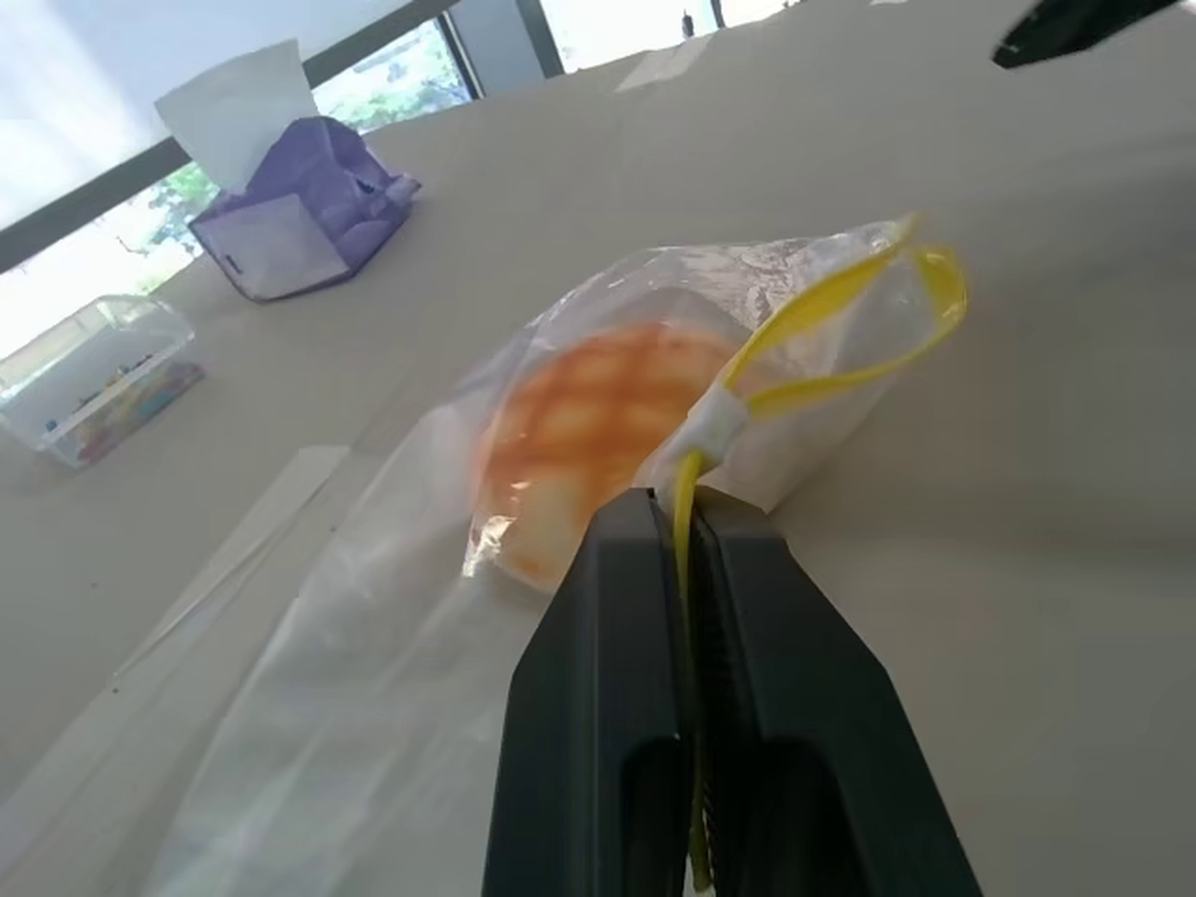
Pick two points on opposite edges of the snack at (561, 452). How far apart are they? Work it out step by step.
Physical size: about 7.9 cm
Endpoints: (485, 553), (659, 324)
Size in pixels = sqrt((659 - 485)^2 + (553 - 324)^2) = 288 px
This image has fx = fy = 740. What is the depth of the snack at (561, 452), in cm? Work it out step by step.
Depth = focal length * physical size / size in pixels = 740 * 7.9 / 288 = 20.3 cm
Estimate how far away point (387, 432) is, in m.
0.297
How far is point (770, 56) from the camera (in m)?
0.481
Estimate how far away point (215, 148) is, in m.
0.429
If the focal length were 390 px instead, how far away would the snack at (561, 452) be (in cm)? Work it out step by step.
Depth = focal length * physical size / size in pixels = 390 * 7.9 / 288 = 10.7 cm
